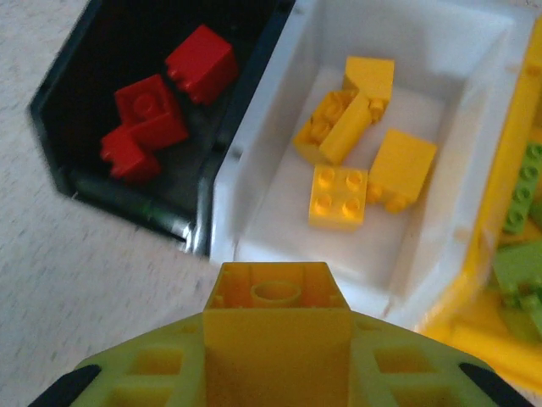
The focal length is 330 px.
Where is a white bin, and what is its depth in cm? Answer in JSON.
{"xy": [458, 51], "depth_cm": 19.6}
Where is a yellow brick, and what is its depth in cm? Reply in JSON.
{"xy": [340, 188], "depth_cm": 19.6}
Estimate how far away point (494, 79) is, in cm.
16.4
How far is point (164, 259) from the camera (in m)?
0.241
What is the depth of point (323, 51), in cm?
24.0
